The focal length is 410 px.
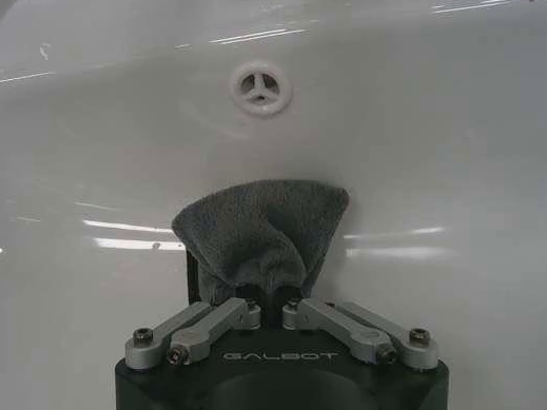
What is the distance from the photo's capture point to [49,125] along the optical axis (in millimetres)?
200

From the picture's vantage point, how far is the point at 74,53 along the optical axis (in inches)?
7.40

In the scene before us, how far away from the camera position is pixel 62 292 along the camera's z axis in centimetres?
23.6

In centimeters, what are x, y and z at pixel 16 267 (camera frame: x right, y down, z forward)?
(-16.6, 4.0, 25.1)

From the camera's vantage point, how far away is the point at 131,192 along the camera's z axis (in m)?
0.215

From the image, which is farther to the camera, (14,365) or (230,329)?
(14,365)

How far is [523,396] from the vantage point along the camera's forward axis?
0.607 feet

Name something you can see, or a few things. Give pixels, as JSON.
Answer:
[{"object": "dark grey folded towel", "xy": [261, 233]}]

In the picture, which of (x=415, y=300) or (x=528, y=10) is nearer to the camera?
(x=528, y=10)

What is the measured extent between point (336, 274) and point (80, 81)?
155mm

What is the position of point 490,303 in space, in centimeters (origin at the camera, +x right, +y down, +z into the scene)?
(10.3, 4.7, 20.0)

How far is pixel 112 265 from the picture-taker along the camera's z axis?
0.748 feet

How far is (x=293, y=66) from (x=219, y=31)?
37 mm

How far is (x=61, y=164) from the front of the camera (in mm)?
210

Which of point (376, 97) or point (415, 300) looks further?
point (415, 300)

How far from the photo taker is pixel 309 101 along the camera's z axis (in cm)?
17.2

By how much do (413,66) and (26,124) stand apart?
0.611ft
